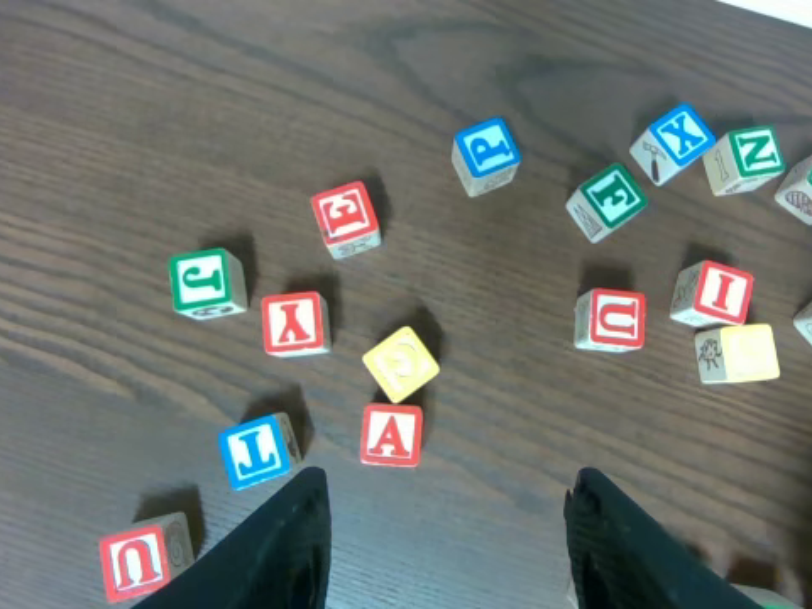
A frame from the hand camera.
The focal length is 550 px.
The yellow cube at (401,364) less wide than 50 mm?

yes

What's the depth of the blue-lettered cube at (259,447) in this frame? [mm]

275 mm

Estimate the distance from the camera to the yellow cube at (401,364). [mm]

285 mm

Judging from the image, how far is the yellow cube at (401,364) from the blue-lettered cube at (259,447)? [mm]

82 mm

